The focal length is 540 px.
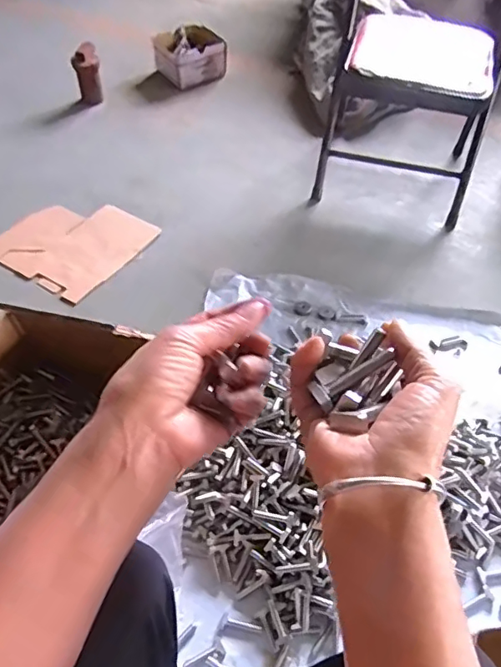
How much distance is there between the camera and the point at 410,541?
225 millimetres

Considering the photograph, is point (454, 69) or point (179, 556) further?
point (454, 69)

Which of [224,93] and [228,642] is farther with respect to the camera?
[224,93]

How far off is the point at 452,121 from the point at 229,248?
72.5cm

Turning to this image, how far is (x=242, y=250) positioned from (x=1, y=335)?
537 millimetres

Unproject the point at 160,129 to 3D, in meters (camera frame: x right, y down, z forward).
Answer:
(-0.223, -0.503, 1.461)

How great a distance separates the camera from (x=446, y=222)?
1.218 metres

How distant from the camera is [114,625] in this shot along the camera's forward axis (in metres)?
0.272

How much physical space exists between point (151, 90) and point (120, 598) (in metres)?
1.598

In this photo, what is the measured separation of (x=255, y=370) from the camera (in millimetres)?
308

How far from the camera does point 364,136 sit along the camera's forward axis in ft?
4.789

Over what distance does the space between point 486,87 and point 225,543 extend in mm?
940

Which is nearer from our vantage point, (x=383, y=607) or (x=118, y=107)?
(x=383, y=607)

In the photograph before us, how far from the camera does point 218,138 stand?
1437 millimetres

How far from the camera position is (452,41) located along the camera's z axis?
123.5 centimetres

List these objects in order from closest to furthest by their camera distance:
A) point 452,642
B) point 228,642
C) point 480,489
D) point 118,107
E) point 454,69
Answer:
point 452,642
point 228,642
point 480,489
point 454,69
point 118,107

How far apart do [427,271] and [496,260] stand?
159 mm

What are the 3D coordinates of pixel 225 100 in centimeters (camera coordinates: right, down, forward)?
(-6.6, -62.8, 159.4)

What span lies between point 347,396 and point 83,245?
3.214 ft

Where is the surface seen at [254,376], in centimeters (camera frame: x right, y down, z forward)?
(0.3, 2.6, 30.8)

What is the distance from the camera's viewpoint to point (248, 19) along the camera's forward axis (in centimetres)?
194.8

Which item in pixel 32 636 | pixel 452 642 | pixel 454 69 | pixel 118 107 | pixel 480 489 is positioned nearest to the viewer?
pixel 452 642

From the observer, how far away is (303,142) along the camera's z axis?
1443 millimetres
